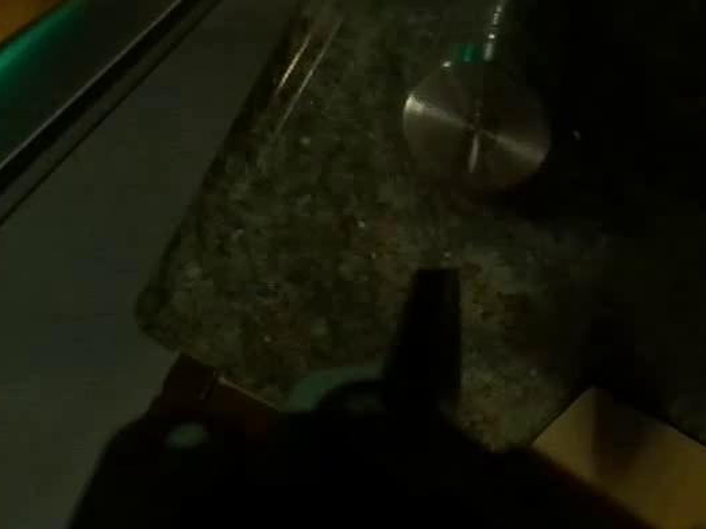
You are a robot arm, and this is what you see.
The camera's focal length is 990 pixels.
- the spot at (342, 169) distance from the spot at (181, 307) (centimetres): 11.2
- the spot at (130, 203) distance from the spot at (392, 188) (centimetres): 24.6
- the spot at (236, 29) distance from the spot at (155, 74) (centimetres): 11.7
